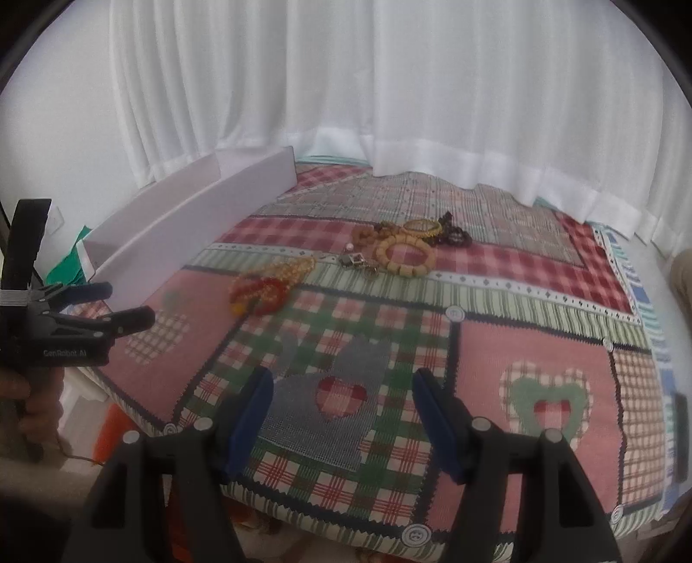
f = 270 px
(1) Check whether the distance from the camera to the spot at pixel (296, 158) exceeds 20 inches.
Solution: Yes.
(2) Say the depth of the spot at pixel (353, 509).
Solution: 6.3 inches.
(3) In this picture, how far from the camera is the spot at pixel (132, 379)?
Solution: 9.7 inches.
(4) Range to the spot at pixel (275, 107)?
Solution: 23.6 inches.
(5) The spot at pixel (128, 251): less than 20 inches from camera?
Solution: Yes.
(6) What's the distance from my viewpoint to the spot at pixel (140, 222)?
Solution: 20.3 inches.
